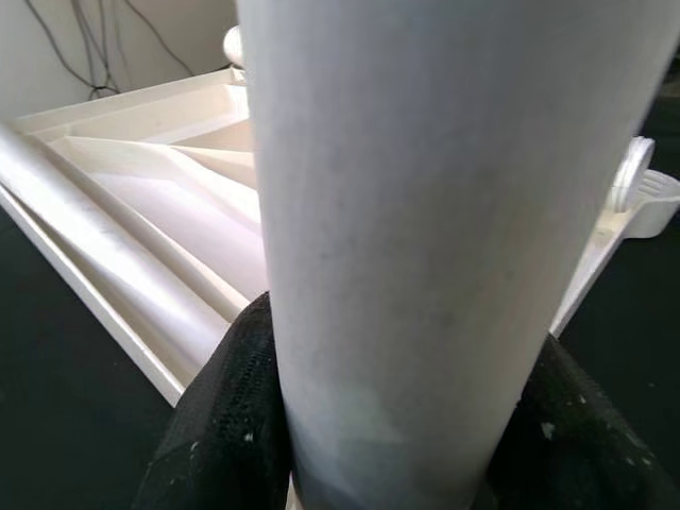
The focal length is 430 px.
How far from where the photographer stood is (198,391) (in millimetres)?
61

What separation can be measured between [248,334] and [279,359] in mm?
11

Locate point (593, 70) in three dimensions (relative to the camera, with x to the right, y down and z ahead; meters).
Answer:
(0.024, -0.017, 0.041)

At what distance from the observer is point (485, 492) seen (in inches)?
2.66

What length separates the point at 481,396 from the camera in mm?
54

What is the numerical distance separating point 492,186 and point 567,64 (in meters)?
0.013

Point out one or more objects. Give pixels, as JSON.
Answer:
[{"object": "leg", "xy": [425, 234]}]

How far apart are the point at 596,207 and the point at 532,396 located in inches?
1.10

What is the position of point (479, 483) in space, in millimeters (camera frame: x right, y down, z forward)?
(21, 36, 66)

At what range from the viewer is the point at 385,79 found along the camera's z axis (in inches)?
1.66

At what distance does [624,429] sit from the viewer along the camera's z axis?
58 mm

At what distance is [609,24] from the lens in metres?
0.039

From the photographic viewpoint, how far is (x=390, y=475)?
0.059 metres

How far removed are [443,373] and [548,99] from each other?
0.106ft

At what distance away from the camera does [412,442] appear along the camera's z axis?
0.056m
